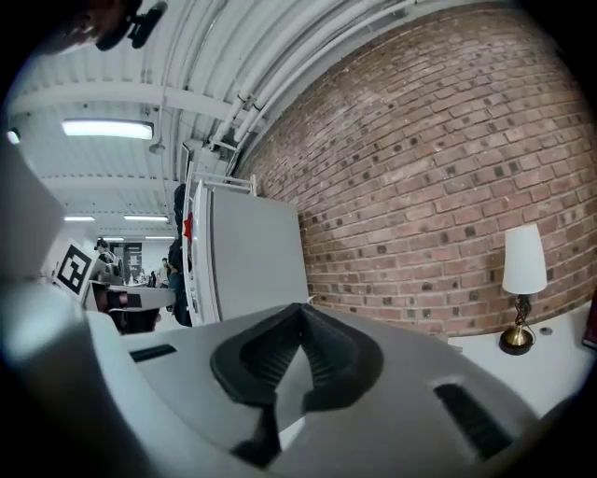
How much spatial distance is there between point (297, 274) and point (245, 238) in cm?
34.6

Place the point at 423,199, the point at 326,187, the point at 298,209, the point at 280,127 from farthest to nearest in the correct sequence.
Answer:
the point at 280,127 > the point at 298,209 > the point at 326,187 > the point at 423,199

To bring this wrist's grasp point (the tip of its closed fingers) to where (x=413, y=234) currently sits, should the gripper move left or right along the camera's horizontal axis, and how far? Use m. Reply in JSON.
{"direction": "right", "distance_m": 0.459}

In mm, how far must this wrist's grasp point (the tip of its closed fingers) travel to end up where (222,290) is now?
505

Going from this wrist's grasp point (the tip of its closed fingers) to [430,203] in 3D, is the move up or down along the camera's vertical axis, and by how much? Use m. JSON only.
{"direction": "up", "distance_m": 0.173}

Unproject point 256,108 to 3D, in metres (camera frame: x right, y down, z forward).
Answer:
(-0.403, -1.157, 1.003)

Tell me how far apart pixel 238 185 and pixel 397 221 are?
139.5cm

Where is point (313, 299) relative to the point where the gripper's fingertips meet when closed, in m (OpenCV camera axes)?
(0.090, 0.361, 0.750)

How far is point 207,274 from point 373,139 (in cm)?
94.1

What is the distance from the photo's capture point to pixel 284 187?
1.079 meters

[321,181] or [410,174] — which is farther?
[321,181]

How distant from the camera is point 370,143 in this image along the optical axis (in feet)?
1.921

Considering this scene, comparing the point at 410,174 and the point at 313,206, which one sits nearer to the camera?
the point at 410,174

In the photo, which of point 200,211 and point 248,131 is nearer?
point 200,211

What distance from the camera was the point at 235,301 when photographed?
50.6 centimetres

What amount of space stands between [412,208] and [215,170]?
2.349 metres

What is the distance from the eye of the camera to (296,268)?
0.771 meters

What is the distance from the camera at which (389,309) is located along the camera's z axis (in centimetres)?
52.9

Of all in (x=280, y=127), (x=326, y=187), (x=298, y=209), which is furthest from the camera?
(x=280, y=127)

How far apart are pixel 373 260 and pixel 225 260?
0.641 metres

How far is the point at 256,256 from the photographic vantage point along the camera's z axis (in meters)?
0.618

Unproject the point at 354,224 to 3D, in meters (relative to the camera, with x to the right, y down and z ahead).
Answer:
(0.267, -0.051, 0.669)

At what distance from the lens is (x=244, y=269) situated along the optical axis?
568 millimetres

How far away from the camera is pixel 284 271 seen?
0.713 m

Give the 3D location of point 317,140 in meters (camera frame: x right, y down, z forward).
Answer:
(0.111, -0.627, 0.831)

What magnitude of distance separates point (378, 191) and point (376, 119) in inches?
15.45

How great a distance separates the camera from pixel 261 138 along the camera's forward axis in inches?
56.22
